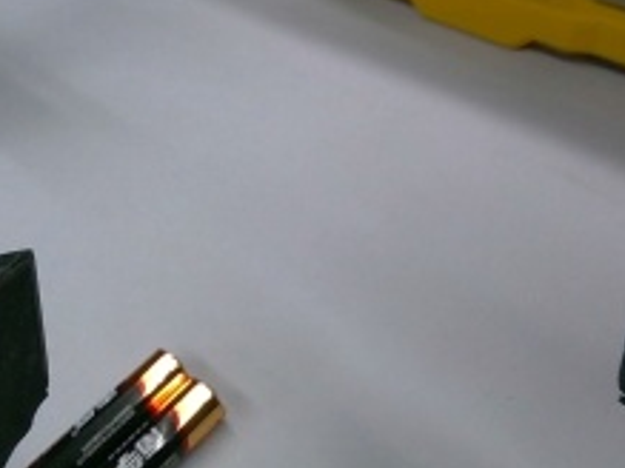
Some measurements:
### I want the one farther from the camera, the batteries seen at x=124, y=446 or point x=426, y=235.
Point x=426, y=235

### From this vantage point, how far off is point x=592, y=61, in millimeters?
264 mm

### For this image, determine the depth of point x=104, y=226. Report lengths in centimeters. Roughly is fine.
22 cm

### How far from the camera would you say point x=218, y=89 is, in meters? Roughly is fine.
0.27 m

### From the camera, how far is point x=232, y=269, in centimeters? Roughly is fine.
20 cm

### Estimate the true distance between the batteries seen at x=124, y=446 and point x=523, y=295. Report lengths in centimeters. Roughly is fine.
12 cm

